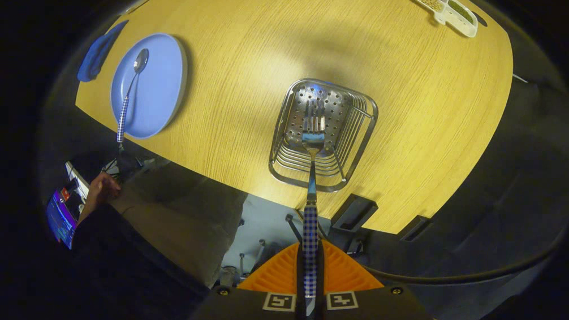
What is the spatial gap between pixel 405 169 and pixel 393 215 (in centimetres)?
12.1

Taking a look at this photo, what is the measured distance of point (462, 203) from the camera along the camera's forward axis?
357 mm

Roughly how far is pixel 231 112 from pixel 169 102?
0.11 metres

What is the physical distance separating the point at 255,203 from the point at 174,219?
904 millimetres

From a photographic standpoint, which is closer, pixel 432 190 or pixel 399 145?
pixel 399 145

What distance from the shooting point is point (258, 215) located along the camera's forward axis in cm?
128.5

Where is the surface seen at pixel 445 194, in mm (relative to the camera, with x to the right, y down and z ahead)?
(327, 76, 267)

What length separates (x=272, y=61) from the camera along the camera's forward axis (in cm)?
20.8

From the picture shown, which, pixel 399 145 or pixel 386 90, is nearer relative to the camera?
pixel 386 90

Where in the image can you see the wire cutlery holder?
(323, 134)

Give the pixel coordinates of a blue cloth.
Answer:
[97, 54]

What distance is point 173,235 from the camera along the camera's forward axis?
0.31m

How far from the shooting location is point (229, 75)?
8.76 inches

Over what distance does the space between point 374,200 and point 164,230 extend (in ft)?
1.39

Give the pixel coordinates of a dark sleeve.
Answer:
[89, 232]

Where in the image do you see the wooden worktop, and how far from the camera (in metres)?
[262, 46], 0.199 metres

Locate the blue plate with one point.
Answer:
(163, 89)

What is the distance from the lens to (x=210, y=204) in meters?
0.48

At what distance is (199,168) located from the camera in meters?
0.30

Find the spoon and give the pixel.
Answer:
[123,118]

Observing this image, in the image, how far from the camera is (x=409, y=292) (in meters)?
0.05

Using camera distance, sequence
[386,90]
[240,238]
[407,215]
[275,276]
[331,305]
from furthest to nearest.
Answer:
[240,238] > [407,215] > [386,90] > [275,276] > [331,305]

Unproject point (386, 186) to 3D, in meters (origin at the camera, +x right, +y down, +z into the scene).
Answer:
(0.171, 0.051, 0.276)
